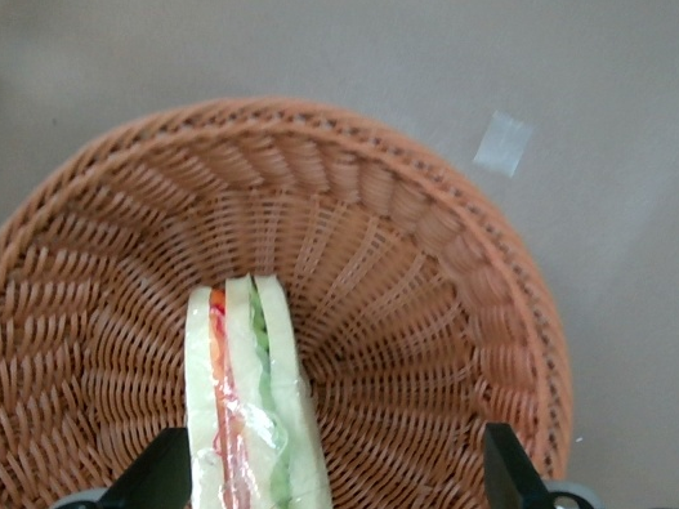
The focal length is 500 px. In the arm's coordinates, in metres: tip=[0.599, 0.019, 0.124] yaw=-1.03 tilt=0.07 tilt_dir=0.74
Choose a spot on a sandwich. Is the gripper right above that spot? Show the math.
Sandwich: pixel (259, 473)
Where the gripper would land: (350, 326)
Gap right in the picture ≈ -0.033 m
Gap up in the picture ≈ -0.037 m
Picture right, in the arm's axes = (cos(yaw), sin(yaw)) = (cos(-1.03), sin(-1.03)) = (0.515, -0.857)
Picture up, in the arm's axes = (-sin(yaw), cos(yaw)) = (0.857, 0.515)
Move = gap right · picture right + gap up · picture up = -0.033 · (0.515, -0.857) + (-0.037) · (0.857, 0.515) = (-0.049, 0.009) m
Target = tip + move = (0.599, 0.019) + (-0.049, 0.009) = (0.550, 0.028) m
Length of the move = √((-0.049)² + 0.009²) = 0.050 m
Lined up (within 0.02 m)? 0.050 ≥ 0.02, so no
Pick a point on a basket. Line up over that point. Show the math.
Basket: pixel (428, 331)
Where the gripper would land: (350, 326)
Gap right in the picture ≈ 0.042 m
Gap up in the picture ≈ -0.003 m
Picture right, in the arm's axes = (cos(yaw), sin(yaw)) = (cos(-1.03), sin(-1.03)) = (0.515, -0.857)
Picture up, in the arm's axes = (-sin(yaw), cos(yaw)) = (0.857, 0.515)
Move = gap right · picture right + gap up · picture up = 0.042 · (0.515, -0.857) + (-0.003) · (0.857, 0.515) = (0.019, -0.038) m
Target = tip + move = (0.599, 0.019) + (0.019, -0.038) = (0.618, -0.019) m
Length of the move = √(0.019² + (-0.038)²) = 0.042 m
Lined up before moving (within 0.02 m)? 0.042 ≥ 0.02, so no
